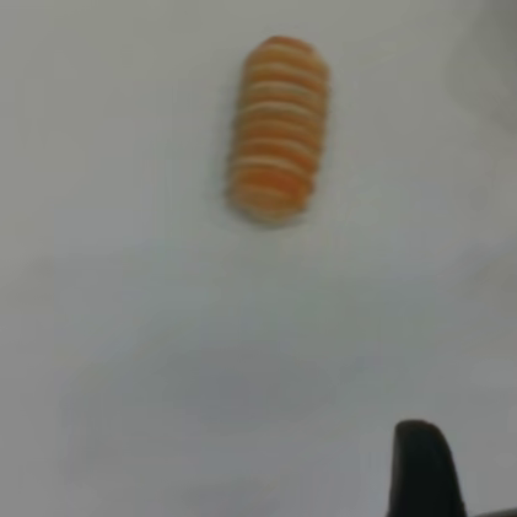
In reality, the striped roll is 6.1 cm wide.
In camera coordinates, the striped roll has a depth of 50.9 cm.
